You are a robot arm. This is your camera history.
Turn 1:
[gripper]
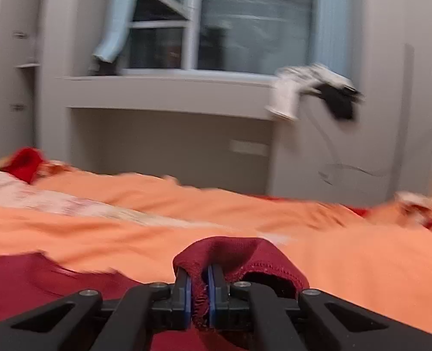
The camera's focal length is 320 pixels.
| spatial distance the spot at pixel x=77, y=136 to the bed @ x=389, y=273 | 2.2 metres |
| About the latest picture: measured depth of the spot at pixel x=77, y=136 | 2.1 metres |
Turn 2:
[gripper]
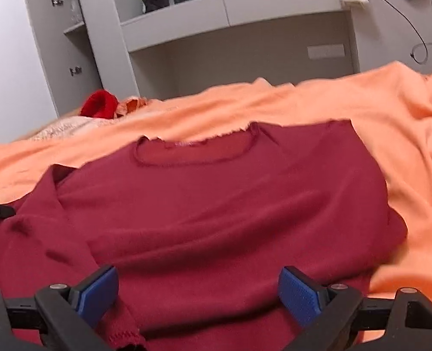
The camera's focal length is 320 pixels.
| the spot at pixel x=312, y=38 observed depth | 2.0 metres |
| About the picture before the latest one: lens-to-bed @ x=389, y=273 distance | 0.4 metres |
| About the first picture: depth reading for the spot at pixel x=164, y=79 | 1.8 metres |
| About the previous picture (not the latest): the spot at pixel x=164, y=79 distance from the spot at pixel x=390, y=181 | 1.5 metres |
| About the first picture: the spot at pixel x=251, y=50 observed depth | 2.5 metres |
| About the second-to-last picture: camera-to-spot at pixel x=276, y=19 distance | 2.4 metres |
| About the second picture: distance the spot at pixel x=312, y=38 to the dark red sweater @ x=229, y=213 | 2.1 metres |
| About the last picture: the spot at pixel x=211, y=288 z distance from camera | 0.2 metres |
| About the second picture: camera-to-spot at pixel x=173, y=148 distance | 0.4 metres |
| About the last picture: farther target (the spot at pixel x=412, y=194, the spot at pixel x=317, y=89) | the spot at pixel x=317, y=89 |
